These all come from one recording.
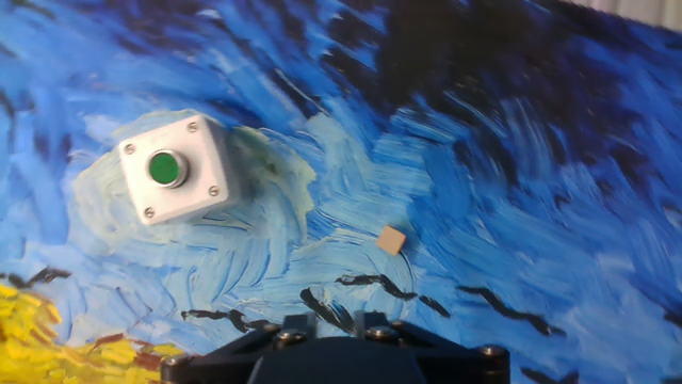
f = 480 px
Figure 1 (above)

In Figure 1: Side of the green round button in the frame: left.
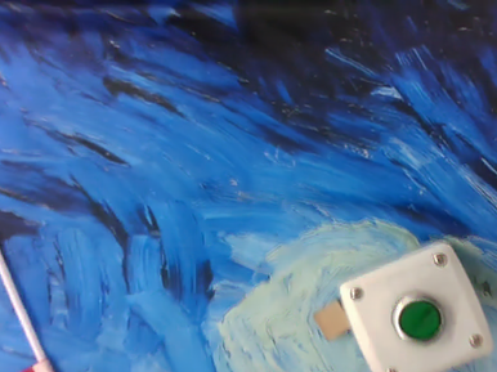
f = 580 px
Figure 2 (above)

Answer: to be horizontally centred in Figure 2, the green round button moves left.
